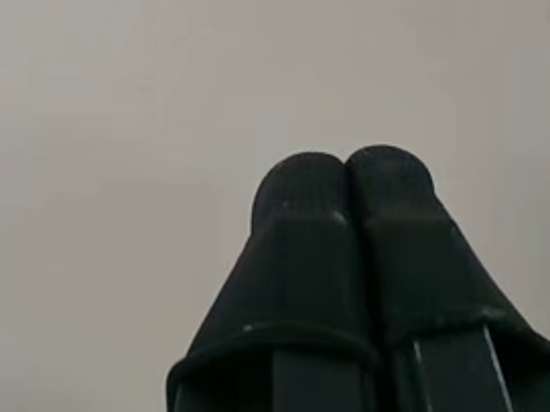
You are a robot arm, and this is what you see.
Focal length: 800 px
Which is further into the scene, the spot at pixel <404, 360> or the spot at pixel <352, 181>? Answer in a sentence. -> The spot at pixel <352, 181> sits farther back.
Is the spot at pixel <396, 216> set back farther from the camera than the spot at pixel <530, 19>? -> no
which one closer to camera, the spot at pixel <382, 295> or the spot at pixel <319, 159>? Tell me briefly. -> The spot at pixel <382, 295>, I think.
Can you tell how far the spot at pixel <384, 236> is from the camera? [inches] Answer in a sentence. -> I'd estimate 3.0 inches.
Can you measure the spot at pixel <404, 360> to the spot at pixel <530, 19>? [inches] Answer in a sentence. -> My estimate is 7.2 inches.
